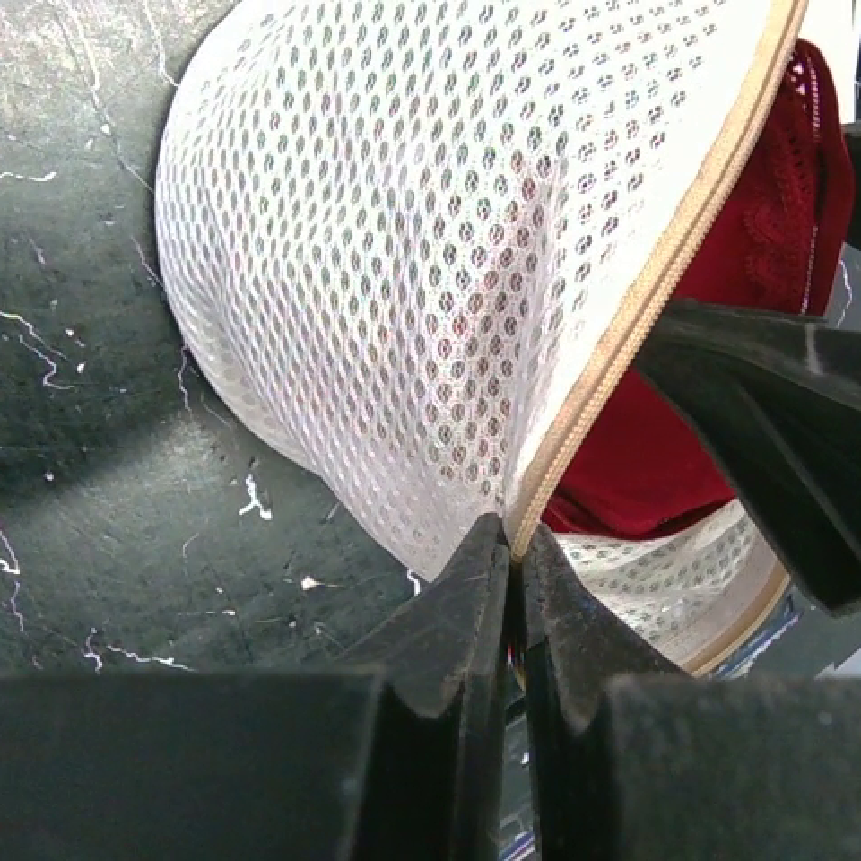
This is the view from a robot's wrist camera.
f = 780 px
- forward reach from the jaw tips to the laundry bag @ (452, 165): 3.7 cm
- the laundry bag offset from gripper (L/R): left: 1.0 cm
